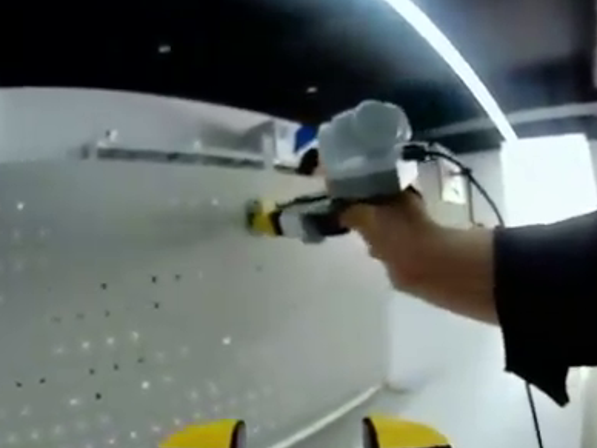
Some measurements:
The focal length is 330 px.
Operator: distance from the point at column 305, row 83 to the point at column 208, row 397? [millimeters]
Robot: 3373mm
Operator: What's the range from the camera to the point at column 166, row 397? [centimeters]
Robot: 27.9cm
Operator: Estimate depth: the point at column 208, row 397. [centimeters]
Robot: 31.2cm
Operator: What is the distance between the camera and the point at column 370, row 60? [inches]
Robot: 118.1in
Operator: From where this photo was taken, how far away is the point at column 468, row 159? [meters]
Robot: 5.172m
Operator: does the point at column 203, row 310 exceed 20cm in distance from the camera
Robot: yes
